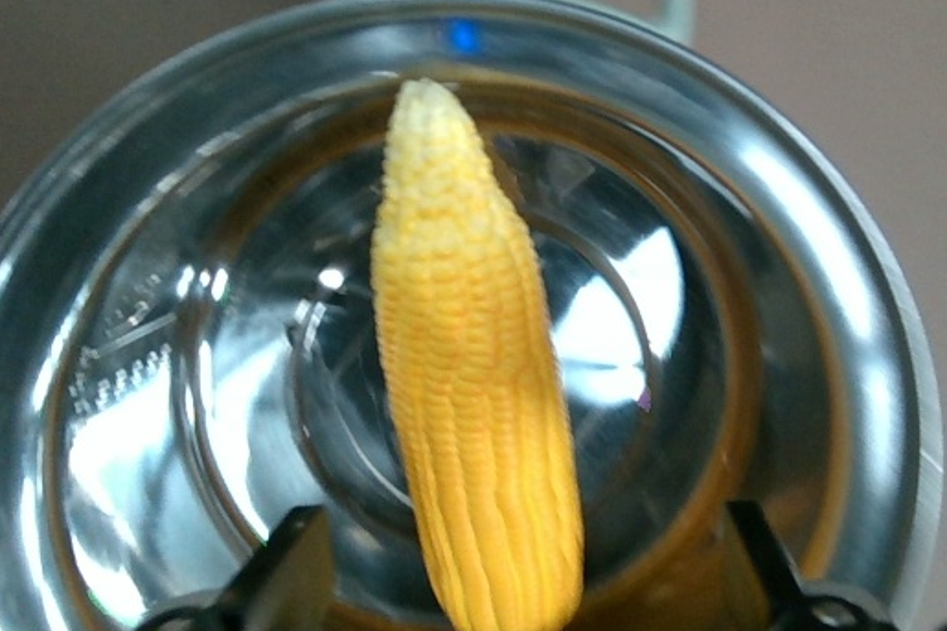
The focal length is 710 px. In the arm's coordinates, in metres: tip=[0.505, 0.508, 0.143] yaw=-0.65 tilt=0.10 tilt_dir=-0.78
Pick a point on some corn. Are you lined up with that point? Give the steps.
Corn: at (479, 407)
Spot straight below the gripper: (525, 492)
Gap right in the image ≈ -0.010 m
Gap up in the image ≈ 0.024 m
Image right, in the arm's axes = (cos(yaw), sin(yaw)) = (cos(-0.65), sin(-0.65)) = (0.796, -0.605)
Image up, in the arm's axes = (-sin(yaw), cos(yaw)) = (0.605, 0.796)
Move = gap right · image right + gap up · image up = -0.010 · (0.796, -0.605) + 0.024 · (0.605, 0.796) = (0.007, 0.025) m
New position = tip + move = (0.505, 0.508) + (0.007, 0.025) = (0.512, 0.533) m
Distance to move = √(0.007² + 0.025²) = 0.026 m
Lined up (within 0.02 m)? 0.026 ≥ 0.02, so no
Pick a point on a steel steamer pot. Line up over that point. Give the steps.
Steel steamer pot: at (184, 389)
Spot straight below the gripper: (525, 492)
Gap right in the image ≈ -0.097 m
Gap up in the image ≈ 0.018 m
Image right, in the arm's axes = (cos(yaw), sin(yaw)) = (cos(-0.65), sin(-0.65)) = (0.796, -0.605)
Image up, in the arm's axes = (-sin(yaw), cos(yaw)) = (0.605, 0.796)
Move = gap right · image right + gap up · image up = -0.097 · (0.796, -0.605) + 0.018 · (0.605, 0.796) = (-0.066, 0.073) m
New position = tip + move = (0.505, 0.508) + (-0.066, 0.073) = (0.439, 0.581) m
Distance to move = √((-0.066)² + 0.073²) = 0.098 m
Already lined up (within 0.02 m)? 0.098 ≥ 0.02, so no
